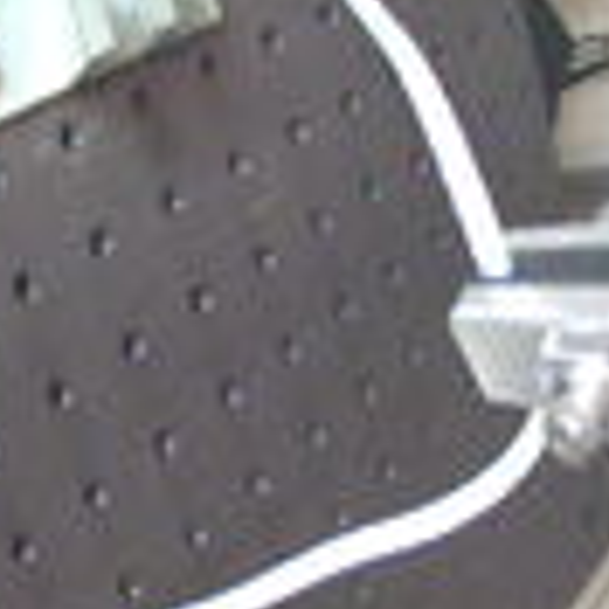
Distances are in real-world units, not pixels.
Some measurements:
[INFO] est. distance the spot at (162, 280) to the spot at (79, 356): 3.1cm
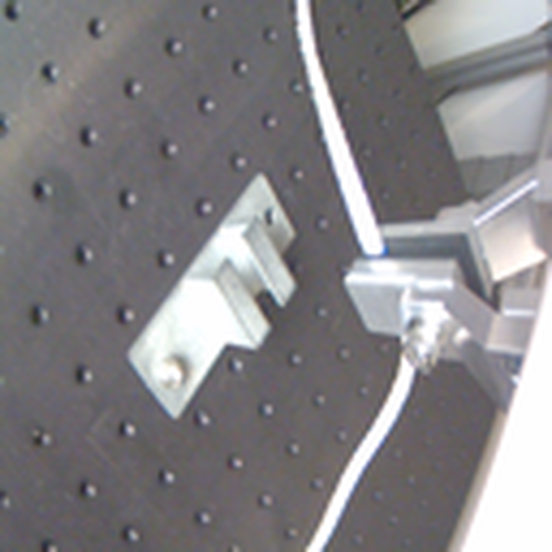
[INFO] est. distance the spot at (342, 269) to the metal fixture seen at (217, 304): 9.4cm
